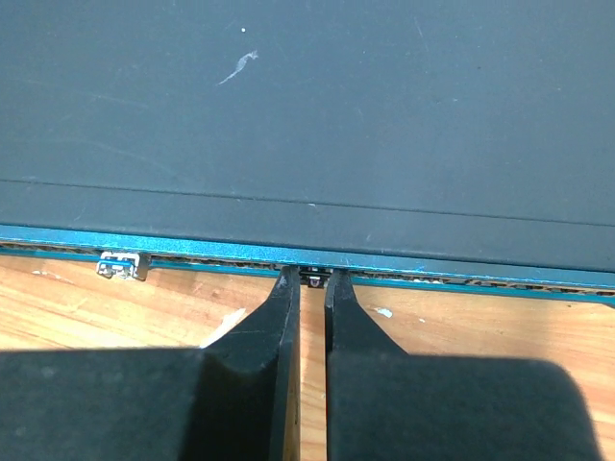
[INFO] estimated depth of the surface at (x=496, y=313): 16.5 cm
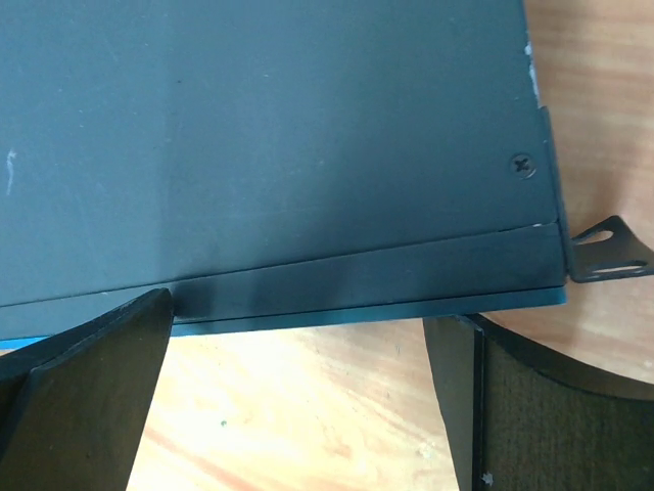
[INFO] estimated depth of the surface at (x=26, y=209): 17.1 cm
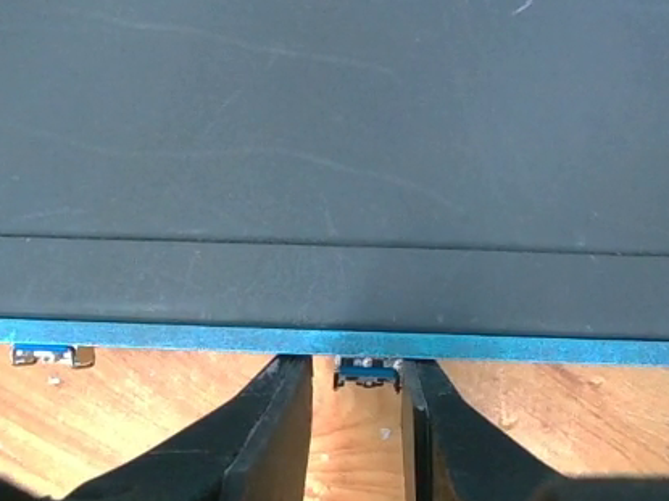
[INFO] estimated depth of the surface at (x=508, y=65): 12.9 cm
